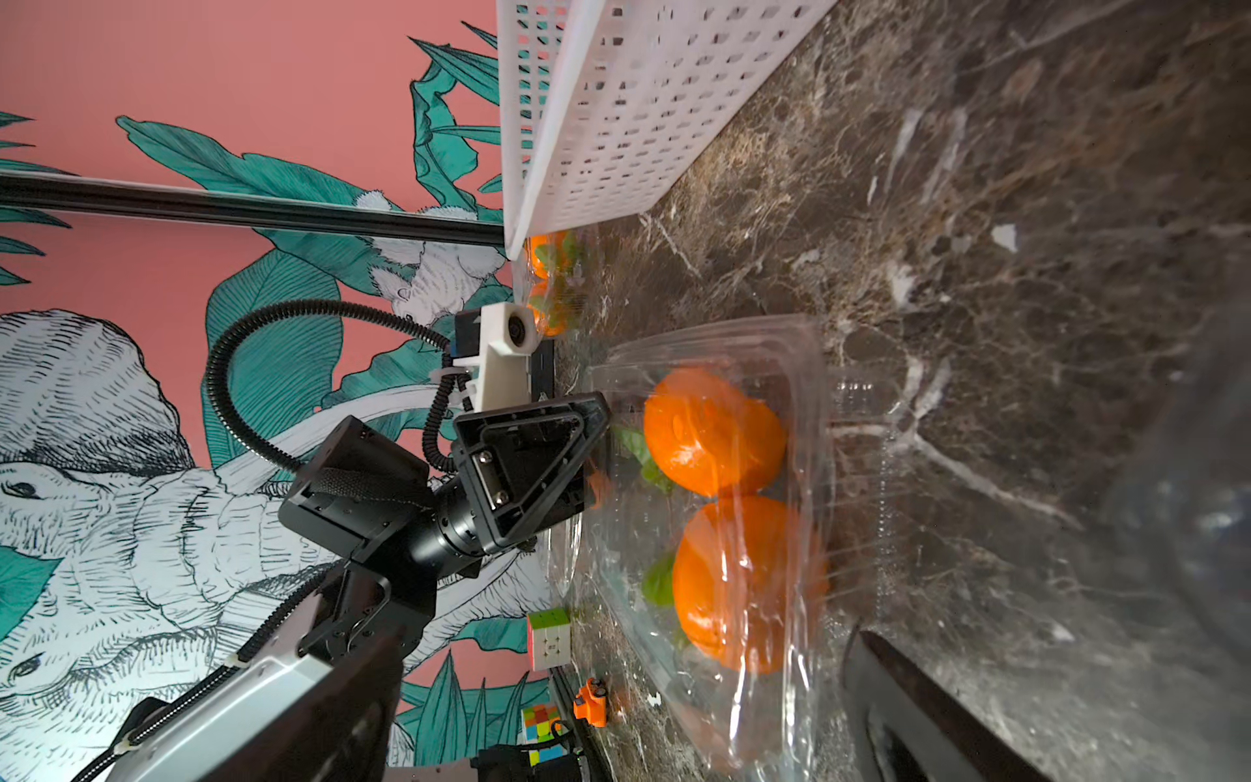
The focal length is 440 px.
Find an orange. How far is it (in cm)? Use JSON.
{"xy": [714, 435], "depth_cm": 18.6}
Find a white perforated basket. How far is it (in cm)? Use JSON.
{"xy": [623, 79], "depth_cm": 16.2}
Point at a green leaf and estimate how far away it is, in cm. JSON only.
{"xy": [284, 362], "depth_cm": 73.0}
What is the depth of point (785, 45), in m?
0.175
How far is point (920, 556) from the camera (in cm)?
14.6
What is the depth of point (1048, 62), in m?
0.112
